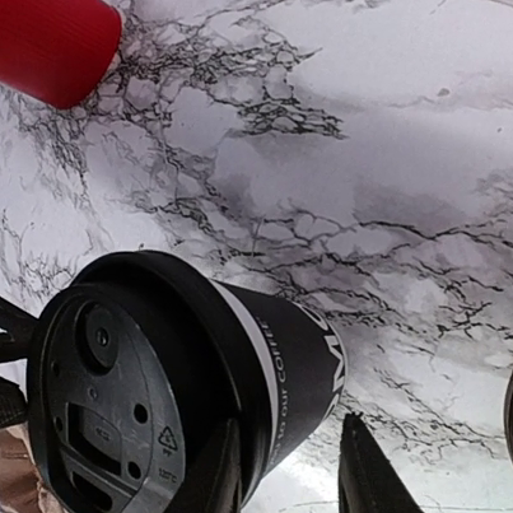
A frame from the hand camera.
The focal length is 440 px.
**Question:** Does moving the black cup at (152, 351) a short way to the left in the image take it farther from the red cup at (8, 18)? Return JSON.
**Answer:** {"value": "no"}

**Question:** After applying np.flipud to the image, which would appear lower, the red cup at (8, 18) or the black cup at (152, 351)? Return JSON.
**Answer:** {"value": "the red cup"}

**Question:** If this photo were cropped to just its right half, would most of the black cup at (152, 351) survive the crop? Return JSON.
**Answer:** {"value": "no"}

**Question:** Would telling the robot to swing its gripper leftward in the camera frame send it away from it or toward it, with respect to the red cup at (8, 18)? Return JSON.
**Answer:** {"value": "toward it"}

